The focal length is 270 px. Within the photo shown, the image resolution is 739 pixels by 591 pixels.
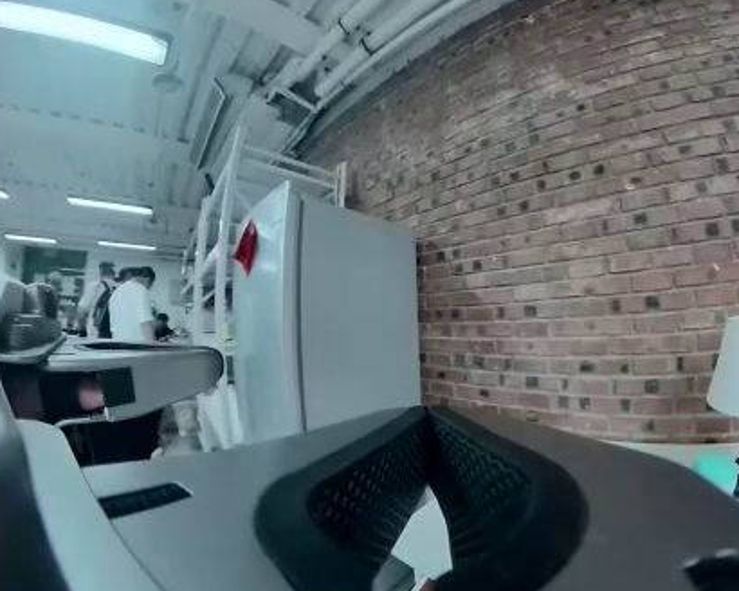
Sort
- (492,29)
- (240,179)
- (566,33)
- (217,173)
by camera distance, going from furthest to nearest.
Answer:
(217,173)
(240,179)
(492,29)
(566,33)

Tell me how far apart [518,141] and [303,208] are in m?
0.75

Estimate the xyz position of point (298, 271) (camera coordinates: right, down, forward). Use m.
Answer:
(-0.190, -0.063, 0.733)

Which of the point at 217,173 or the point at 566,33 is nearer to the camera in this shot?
the point at 566,33

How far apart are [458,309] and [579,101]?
2.800 ft

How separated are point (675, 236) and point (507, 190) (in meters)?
0.55

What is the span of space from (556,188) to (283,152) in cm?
209.0

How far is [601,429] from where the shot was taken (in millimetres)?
568

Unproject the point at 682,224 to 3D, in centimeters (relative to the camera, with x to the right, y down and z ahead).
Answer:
(79.3, -17.5, 39.6)

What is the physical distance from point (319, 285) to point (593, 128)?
96.7 centimetres

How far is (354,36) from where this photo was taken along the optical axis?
3.549ft

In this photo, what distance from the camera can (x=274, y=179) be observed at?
134.6 centimetres

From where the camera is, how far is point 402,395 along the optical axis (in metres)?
0.95

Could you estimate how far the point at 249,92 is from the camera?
1.62 meters

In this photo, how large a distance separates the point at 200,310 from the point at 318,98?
1.58 metres

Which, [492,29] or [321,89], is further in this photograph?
[321,89]

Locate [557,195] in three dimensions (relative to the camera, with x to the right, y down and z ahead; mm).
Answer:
(572, -311, 671)

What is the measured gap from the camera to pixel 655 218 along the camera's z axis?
0.45m

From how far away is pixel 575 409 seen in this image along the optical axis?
632mm

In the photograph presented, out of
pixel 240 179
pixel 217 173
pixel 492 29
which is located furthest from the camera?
pixel 217 173

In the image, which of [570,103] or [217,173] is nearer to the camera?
[570,103]

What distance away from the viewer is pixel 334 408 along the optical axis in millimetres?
774

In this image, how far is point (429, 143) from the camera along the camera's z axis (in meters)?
1.08
